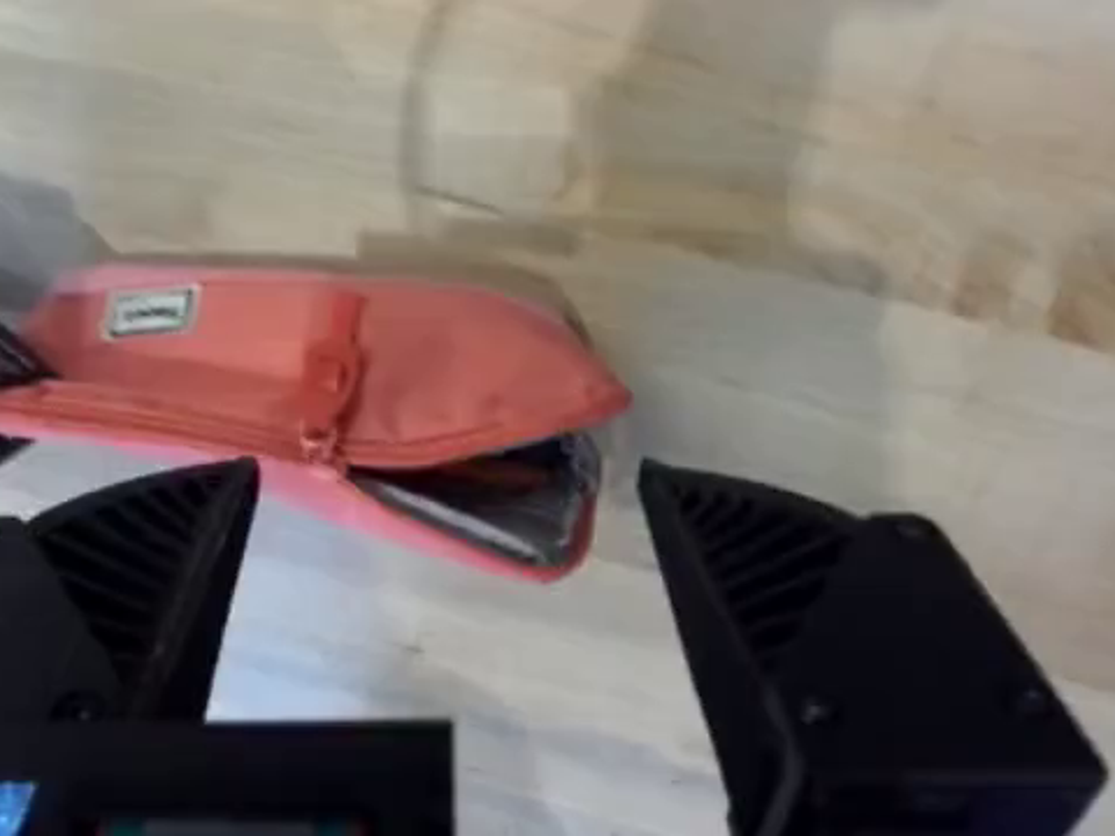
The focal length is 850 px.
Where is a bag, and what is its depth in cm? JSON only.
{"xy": [412, 393], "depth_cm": 27.1}
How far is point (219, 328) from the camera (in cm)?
30.0
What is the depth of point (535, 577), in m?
0.28
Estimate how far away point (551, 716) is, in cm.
40.5
